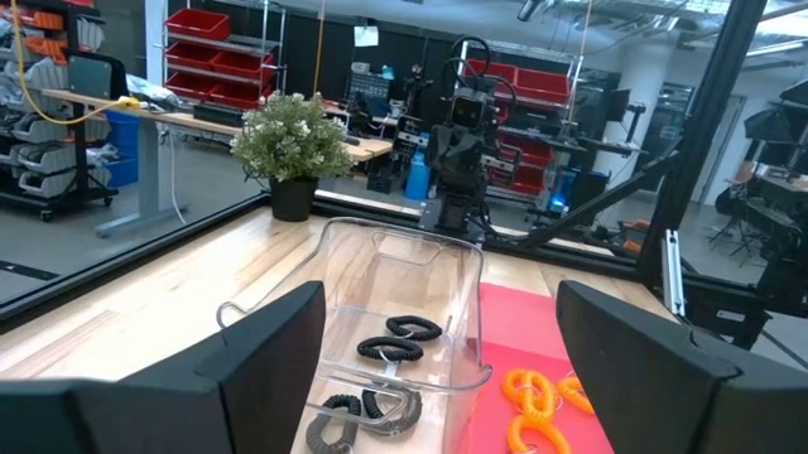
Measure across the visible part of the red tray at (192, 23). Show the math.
True size: about 60.0 cm
Opposite edges: (169, 18), (230, 29)
Size in pixels = sqrt((230 - 169)^2 + (29 - 18)^2) = 62 px
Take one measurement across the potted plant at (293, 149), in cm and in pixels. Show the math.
True size: about 17.5 cm
Opposite edges: (261, 99), (316, 185)
Size in pixels = sqrt((316 - 261)^2 + (185 - 99)^2) = 102 px
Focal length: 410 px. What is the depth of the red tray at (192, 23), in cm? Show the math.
Depth = focal length * true size / size in pixels = 410 * 60.0 / 62 = 396.8 cm
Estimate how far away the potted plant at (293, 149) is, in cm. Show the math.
Depth = focal length * true size / size in pixels = 410 * 17.5 / 102 = 70.3 cm
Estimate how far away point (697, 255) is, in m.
3.316
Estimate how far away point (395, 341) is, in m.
0.427
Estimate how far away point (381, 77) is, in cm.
406.4
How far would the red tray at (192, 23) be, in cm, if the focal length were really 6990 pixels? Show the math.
Depth = focal length * true size / size in pixels = 6990 * 60.0 / 62 = 6764.5 cm
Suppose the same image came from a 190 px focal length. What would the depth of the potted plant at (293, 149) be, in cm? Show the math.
Depth = focal length * true size / size in pixels = 190 * 17.5 / 102 = 32.6 cm
